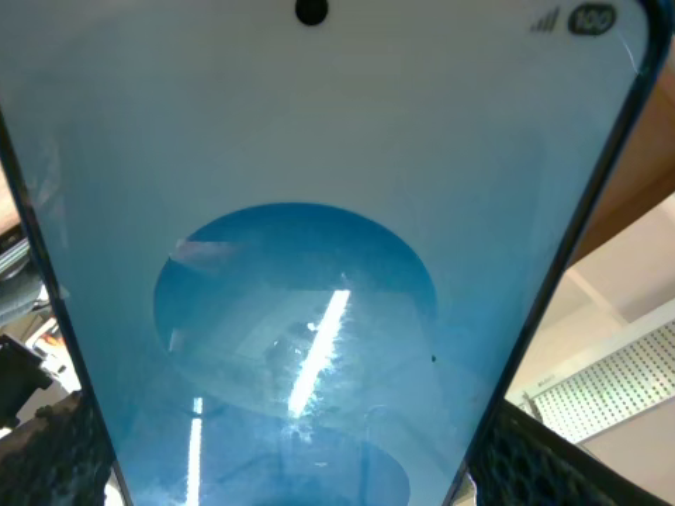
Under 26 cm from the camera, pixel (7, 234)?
nope
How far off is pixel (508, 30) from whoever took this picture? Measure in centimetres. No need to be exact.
around 5 cm
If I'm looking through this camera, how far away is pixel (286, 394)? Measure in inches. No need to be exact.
around 3 in
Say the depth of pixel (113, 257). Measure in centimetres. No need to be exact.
around 6 cm
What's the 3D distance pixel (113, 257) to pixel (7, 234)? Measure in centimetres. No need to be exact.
around 64 cm
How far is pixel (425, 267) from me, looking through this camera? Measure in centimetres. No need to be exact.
around 7 cm
